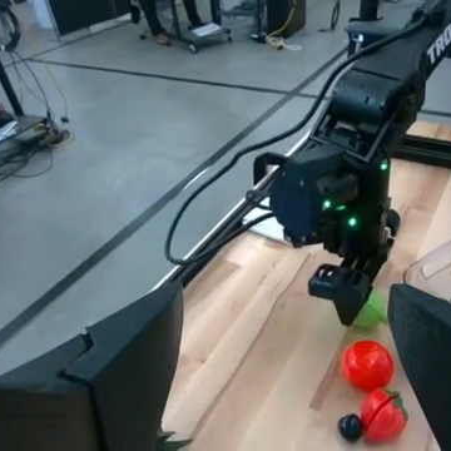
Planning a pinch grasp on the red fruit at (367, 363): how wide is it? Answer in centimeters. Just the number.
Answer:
5.0
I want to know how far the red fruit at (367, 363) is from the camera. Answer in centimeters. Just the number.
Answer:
40.2
